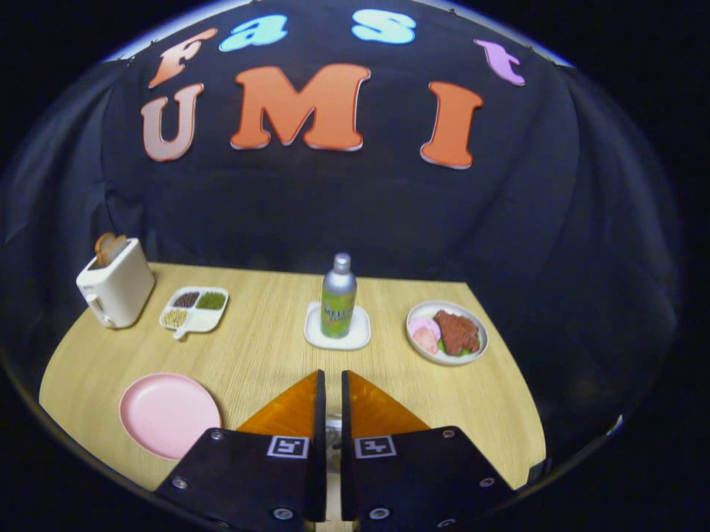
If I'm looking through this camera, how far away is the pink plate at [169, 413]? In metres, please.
Depth: 0.236 m.
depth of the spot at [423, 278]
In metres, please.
The spot at [423, 278] sits about 0.785 m away.
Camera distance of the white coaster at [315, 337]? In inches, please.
The white coaster at [315, 337] sits about 18.5 in away.
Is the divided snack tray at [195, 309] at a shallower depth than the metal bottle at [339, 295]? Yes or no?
no
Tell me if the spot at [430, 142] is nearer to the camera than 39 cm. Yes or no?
no
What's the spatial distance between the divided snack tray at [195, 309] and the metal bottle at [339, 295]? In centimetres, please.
The distance is about 35.8 cm.
